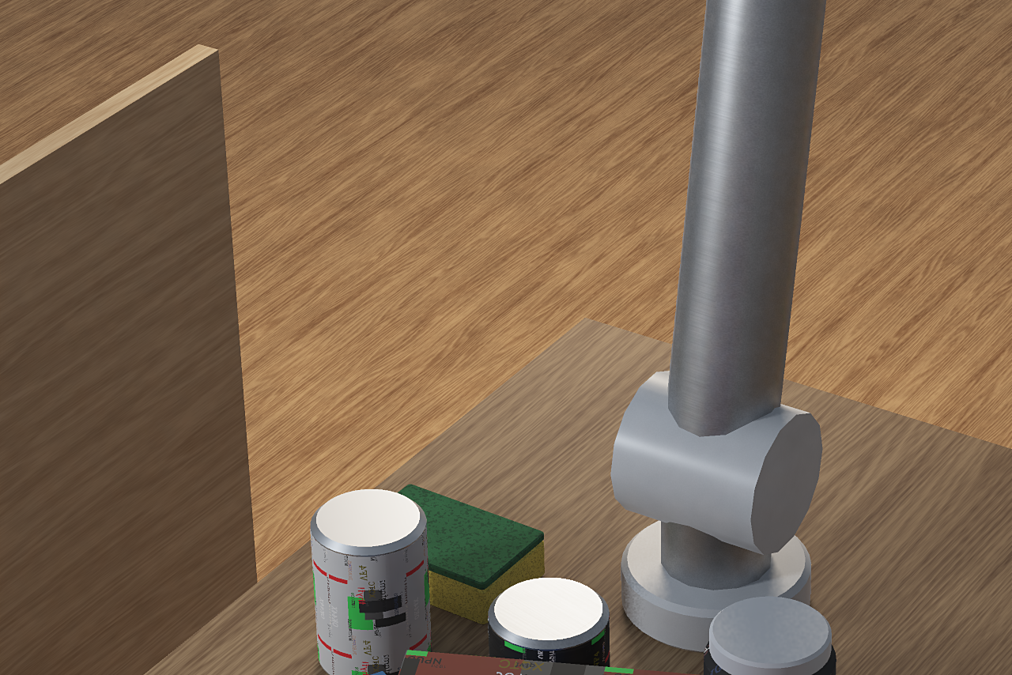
<question>depth of the can at (370, 582)
Report lengths in m.</question>
<answer>Around 2.2 metres.</answer>
<question>I'd like to know which is nearer the camera: the spot at (679, 353) or the spot at (36, 182).</question>
<answer>The spot at (679, 353).</answer>
<question>Estimate the distance from the camera to the spot at (661, 635). Report lengths in m.</question>
<answer>Around 2.2 metres.</answer>
<question>I'm wondering how far the spot at (753, 203) is from the can at (370, 582). Report lengths in m.</question>
<answer>Around 0.3 metres.</answer>
<question>Is the spot at (881, 577) set back farther from the camera than the spot at (693, 88)? Answer yes or no.</question>
<answer>No.</answer>
<question>Estimate depth: the spot at (803, 567). Report lengths in m.</question>
<answer>Around 2.2 metres.</answer>
